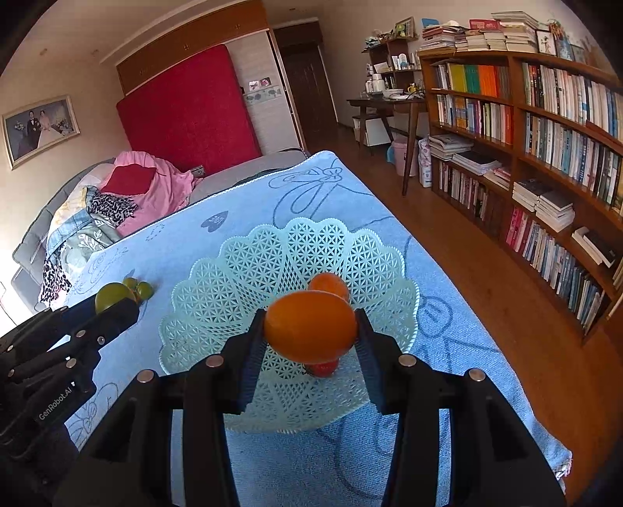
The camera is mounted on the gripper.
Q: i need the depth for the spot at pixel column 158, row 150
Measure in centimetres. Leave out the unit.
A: 264.4
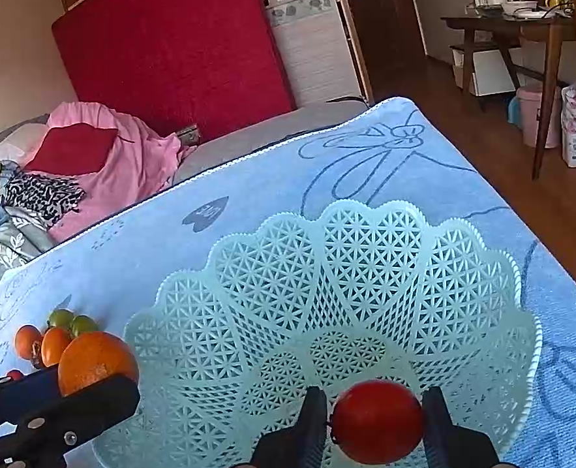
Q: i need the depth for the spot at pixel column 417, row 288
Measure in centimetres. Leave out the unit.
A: 22.1
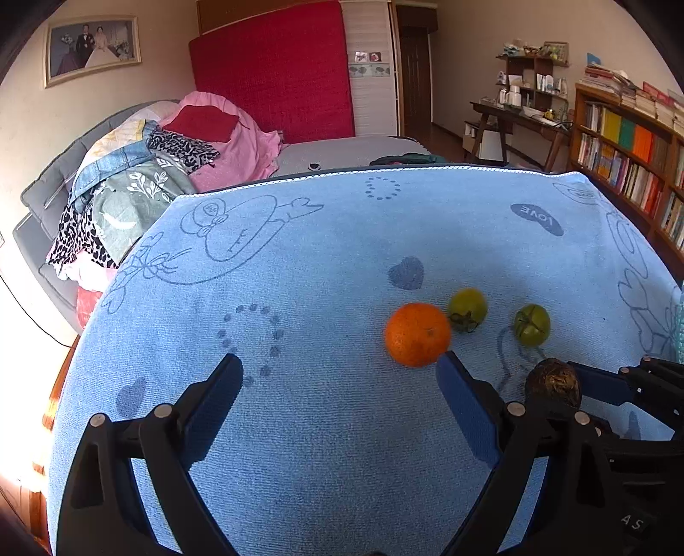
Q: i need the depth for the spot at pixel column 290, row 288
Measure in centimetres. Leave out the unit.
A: 20.5
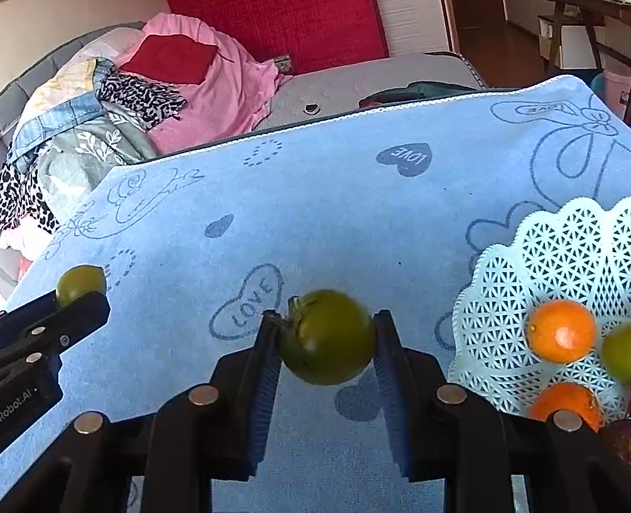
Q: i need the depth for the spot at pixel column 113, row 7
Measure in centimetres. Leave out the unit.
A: 216.7
